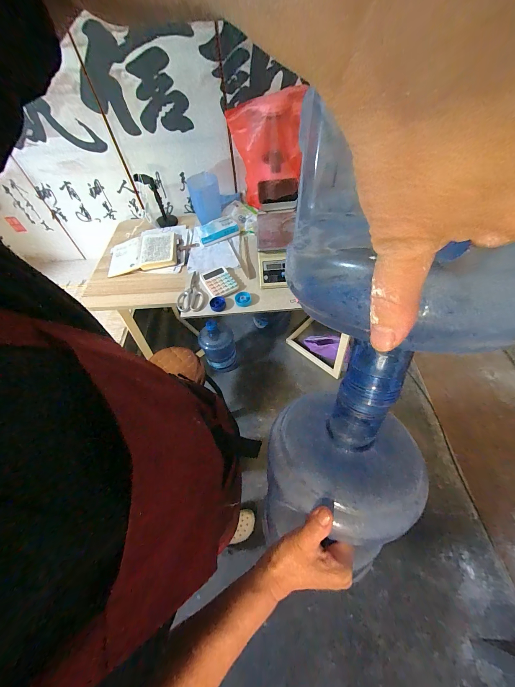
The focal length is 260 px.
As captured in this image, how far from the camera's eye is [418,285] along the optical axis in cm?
12.1

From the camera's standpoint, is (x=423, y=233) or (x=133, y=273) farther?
(x=133, y=273)

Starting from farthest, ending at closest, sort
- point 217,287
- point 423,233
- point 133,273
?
point 133,273
point 217,287
point 423,233

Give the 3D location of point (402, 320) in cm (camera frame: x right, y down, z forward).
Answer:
(7.1, -1.1, 12.8)

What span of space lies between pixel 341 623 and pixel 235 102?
222.3cm

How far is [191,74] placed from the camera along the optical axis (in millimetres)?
1054

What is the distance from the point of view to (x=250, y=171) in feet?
3.90

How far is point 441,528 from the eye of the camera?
1.17 metres

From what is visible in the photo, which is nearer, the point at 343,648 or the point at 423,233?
the point at 423,233

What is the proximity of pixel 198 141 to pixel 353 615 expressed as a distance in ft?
7.13

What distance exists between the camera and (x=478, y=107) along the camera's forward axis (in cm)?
7.6

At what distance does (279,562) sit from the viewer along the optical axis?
0.28m

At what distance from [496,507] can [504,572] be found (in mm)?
240

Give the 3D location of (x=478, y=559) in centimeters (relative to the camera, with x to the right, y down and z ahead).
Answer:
(92.8, 90.5, 108.7)

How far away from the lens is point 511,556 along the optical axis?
3.582 ft

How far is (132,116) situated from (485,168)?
1509 mm

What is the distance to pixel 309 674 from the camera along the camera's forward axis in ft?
3.21

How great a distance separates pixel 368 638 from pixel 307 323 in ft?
4.97

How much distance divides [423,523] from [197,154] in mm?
2038

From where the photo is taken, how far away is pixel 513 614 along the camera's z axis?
0.98m

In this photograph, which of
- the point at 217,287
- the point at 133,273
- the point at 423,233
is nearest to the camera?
the point at 423,233

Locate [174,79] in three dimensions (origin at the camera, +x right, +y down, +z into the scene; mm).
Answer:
(-337, -1071, 1050)

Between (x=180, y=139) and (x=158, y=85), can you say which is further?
(x=180, y=139)
